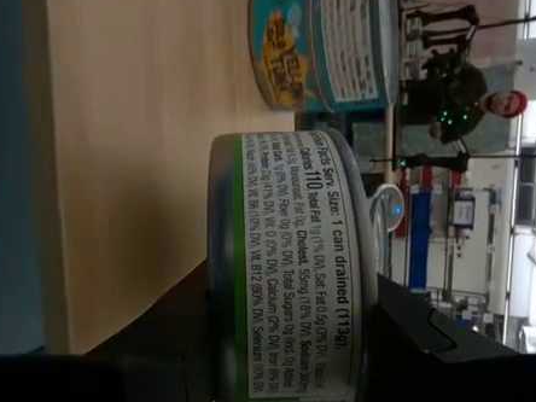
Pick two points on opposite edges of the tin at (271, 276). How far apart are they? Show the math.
Physical span: about 3.3 cm
Endpoints: (209, 279), (374, 273)
Apparent span = sqrt((374 - 209)^2 + (279 - 273)^2) = 165 px
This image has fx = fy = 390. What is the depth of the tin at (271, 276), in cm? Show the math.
Depth = focal length * physical span / apparent span = 390 * 3.3 / 165 = 7.8 cm
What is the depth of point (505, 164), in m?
3.858
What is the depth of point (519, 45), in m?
3.069
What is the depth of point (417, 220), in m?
4.327
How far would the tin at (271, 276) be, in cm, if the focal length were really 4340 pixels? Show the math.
Depth = focal length * physical span / apparent span = 4340 * 3.3 / 165 = 86.8 cm
